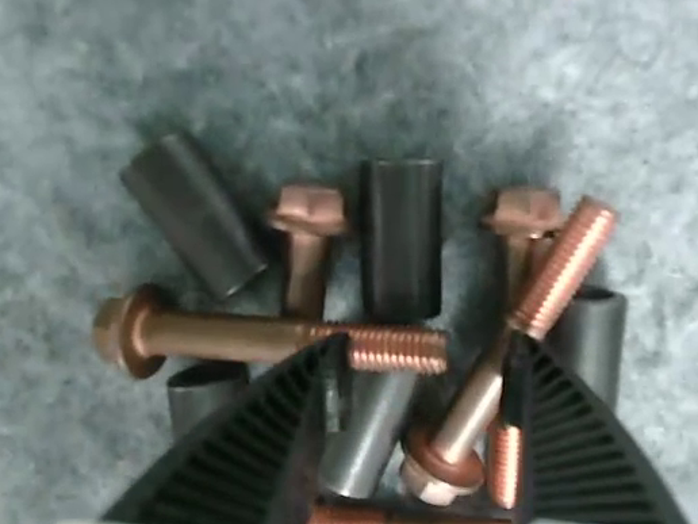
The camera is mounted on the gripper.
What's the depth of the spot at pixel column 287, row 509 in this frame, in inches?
Estimated at 3.7 inches.

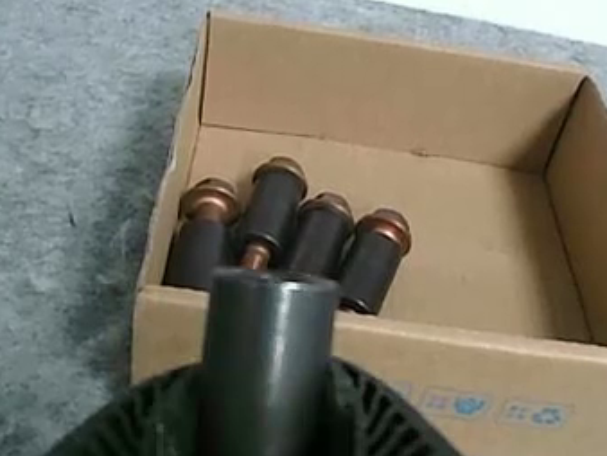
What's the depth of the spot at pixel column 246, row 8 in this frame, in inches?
Estimated at 16.3 inches.

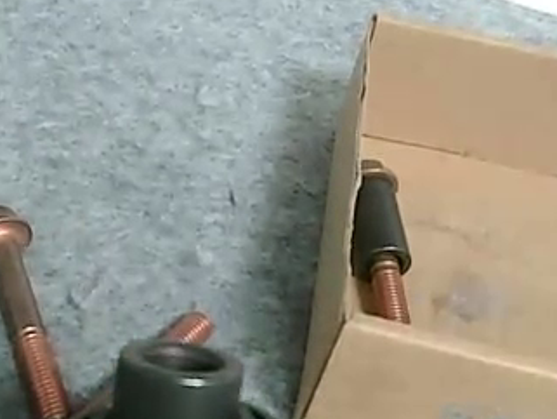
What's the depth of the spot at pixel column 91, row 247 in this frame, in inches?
Estimated at 9.8 inches.

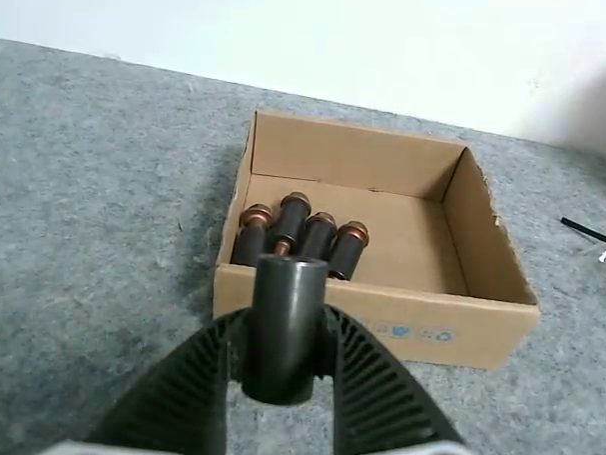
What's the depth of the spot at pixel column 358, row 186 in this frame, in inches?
Estimated at 13.2 inches.

